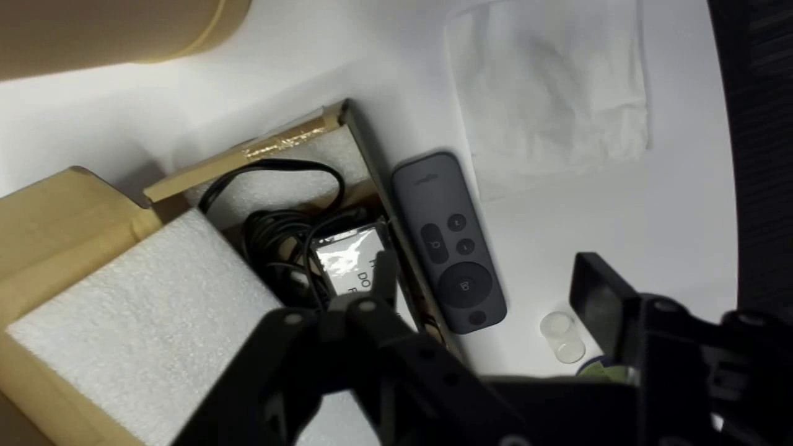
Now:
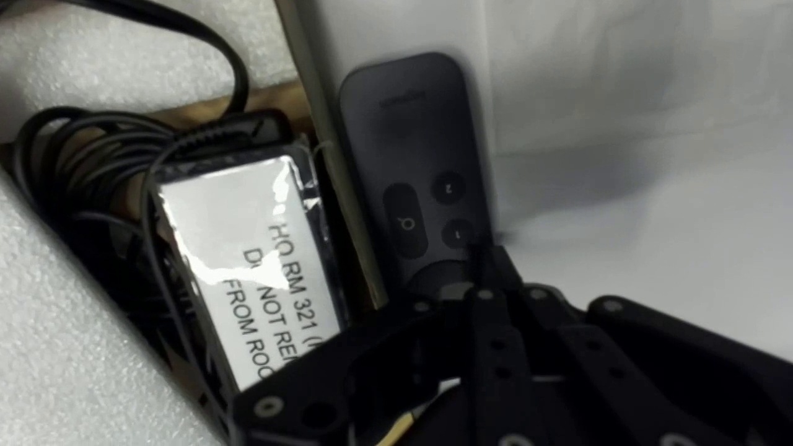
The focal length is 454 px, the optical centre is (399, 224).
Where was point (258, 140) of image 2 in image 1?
[357, 219]
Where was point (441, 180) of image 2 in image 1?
[452, 219]
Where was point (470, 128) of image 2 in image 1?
[464, 190]
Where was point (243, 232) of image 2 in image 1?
[356, 266]
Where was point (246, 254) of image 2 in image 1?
[359, 275]
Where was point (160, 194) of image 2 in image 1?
[317, 252]
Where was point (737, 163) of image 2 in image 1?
[623, 188]
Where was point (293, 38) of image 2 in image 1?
[369, 167]
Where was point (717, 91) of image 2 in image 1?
[602, 152]
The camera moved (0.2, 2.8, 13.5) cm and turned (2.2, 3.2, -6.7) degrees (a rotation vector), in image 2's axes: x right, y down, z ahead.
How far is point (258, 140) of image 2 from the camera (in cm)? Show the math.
In image 1: (357, 219)
Lens distortion: small
Corrected for the turn = (357, 219) rotated by (-2.2, -3.2, 6.7) degrees = (331, 230)
Parallax in y = 230 - 140 = 90 px
Pixels from centre = 230 - 224 = 6 px
Depth = (focal length * move down - pixels from centre * move ahead) / parallax = (454 * 2.8 - 6 * 13.5) / 90 = (1271.2 - 81) / 90 = 1190.2 / 90 = 13.2 cm
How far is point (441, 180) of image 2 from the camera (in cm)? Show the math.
In image 1: (452, 219)
Lens distortion: small
Corrected for the turn = (452, 219) rotated by (-2.2, -3.2, 6.7) degrees = (426, 241)
Parallax in y = 241 - 180 = 61 px
Pixels from centre = 241 - 224 = 17 px
Depth = (focal length * move down - pixels from centre * move ahead) / parallax = (454 * 2.8 - 17 * 13.5) / 61 = (1271.2 - 229.5) / 61 = 1041.7 / 61 = 17.1 cm
